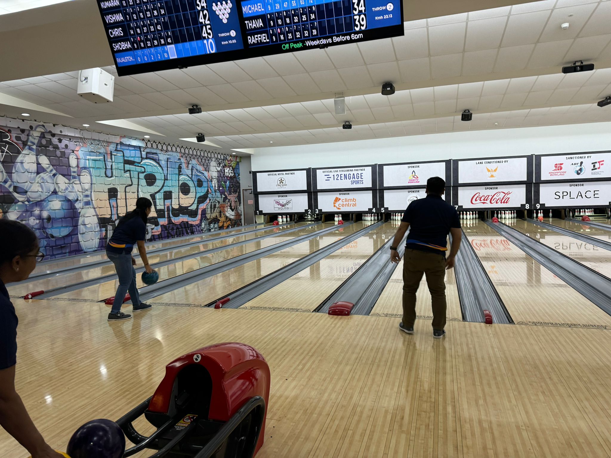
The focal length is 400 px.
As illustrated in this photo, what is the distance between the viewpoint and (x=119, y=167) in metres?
9.68

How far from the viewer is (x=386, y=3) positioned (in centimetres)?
257

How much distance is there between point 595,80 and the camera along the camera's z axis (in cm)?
656

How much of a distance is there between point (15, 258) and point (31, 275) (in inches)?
245

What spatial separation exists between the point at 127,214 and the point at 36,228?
5271 millimetres

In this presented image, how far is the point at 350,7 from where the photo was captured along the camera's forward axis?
257 centimetres

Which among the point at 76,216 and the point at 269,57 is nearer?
the point at 269,57

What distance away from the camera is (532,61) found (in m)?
5.16

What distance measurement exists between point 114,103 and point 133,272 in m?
4.13

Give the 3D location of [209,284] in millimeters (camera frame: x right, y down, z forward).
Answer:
(-1234, 716, 5133)

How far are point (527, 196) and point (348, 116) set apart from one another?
6745 mm

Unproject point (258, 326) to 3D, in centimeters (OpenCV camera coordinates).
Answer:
(-41, 85, 345)

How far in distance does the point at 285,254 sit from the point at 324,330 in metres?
4.14

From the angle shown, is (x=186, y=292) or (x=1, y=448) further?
(x=186, y=292)

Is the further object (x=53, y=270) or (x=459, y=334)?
(x=53, y=270)

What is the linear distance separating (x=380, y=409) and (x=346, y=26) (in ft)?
7.74

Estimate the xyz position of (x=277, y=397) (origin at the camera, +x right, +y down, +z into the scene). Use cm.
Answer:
(-16, 95, 224)

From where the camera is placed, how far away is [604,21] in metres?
4.13

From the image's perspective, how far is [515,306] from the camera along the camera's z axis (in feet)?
12.4

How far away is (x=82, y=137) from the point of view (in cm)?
874

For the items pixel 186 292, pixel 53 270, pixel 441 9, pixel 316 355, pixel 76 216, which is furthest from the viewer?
pixel 76 216

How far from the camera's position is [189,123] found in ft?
29.4

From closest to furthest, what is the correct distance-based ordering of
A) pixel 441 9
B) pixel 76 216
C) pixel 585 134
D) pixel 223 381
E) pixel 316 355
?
pixel 223 381 → pixel 316 355 → pixel 441 9 → pixel 76 216 → pixel 585 134
